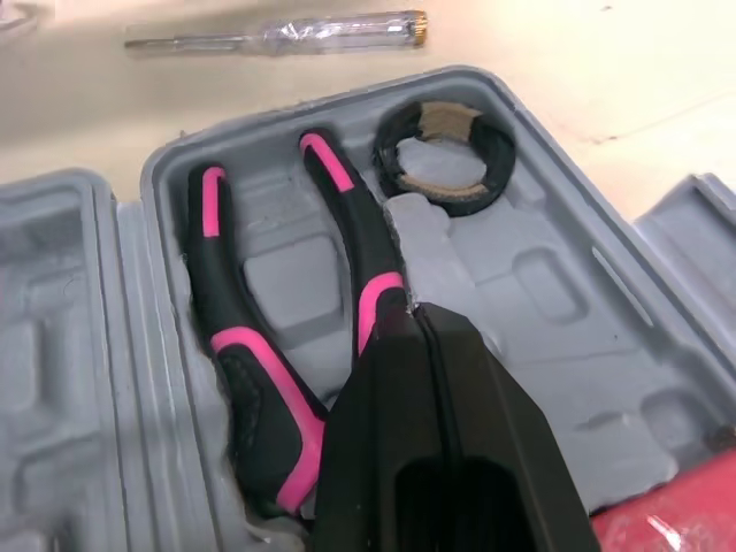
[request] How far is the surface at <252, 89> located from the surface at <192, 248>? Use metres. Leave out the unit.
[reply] 0.093
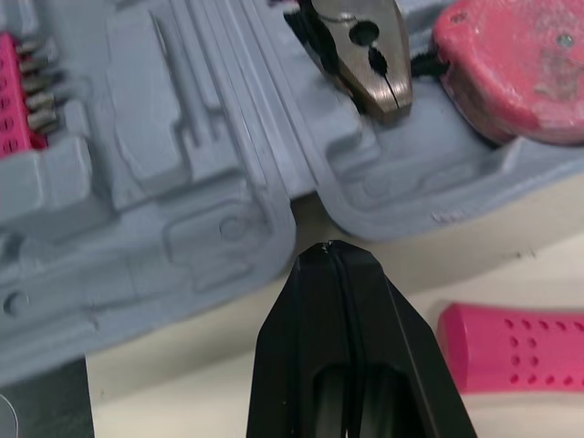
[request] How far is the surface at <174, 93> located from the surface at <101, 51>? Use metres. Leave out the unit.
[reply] 0.040
